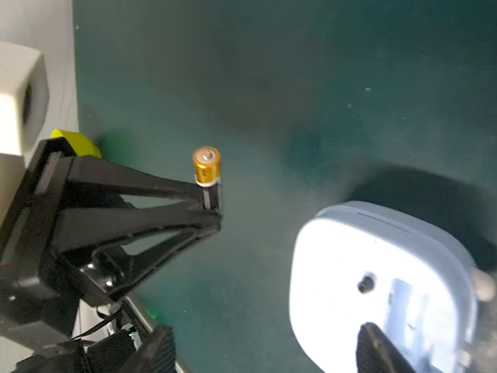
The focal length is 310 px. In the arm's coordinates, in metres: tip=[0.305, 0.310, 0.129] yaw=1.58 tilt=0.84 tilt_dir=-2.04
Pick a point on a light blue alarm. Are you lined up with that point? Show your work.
Light blue alarm: pixel (378, 280)
Where the gripper would land if it went straight down: (376, 265)
Gap right in the picture ≈ 0.001 m
Gap up in the picture ≈ -0.007 m
Picture right, in the arm's axes = (cos(yaw), sin(yaw)) = (cos(1.58), sin(1.58)) = (-0.009, 1.000)
Picture up, in the arm's axes = (-sin(yaw), cos(yaw)) = (-1.000, -0.009)
Move = gap right · picture right + gap up · picture up = 0.001 · (-0.009, 1.000) + (-0.007) · (-1.000, -0.009) = (0.007, 0.001) m
New position = tip + move = (0.305, 0.310) + (0.007, 0.001) = (0.312, 0.311) m
Length of the move = √(0.007² + 0.001²) = 0.007 m
Lined up (within 0.02 m)? 0.007 < 0.02, so yes
